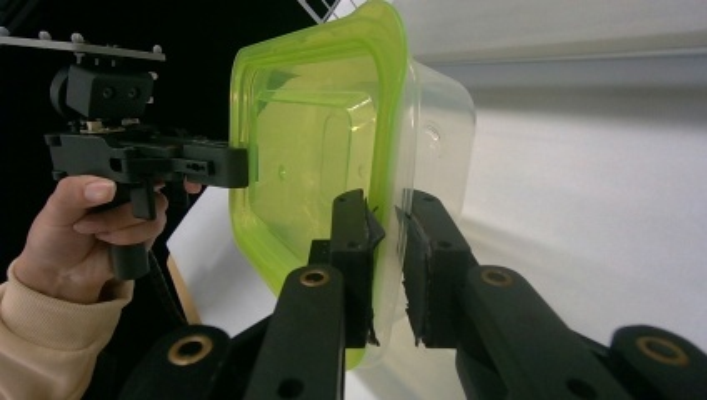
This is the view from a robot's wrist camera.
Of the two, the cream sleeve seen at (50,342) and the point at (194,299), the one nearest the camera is the cream sleeve seen at (50,342).
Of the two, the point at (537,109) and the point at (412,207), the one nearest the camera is the point at (412,207).
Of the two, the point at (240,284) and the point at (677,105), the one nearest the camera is the point at (677,105).
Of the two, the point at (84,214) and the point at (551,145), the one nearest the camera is the point at (551,145).
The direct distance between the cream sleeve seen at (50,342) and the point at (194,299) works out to 116 millimeters.
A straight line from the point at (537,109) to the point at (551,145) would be 29 millimeters long.
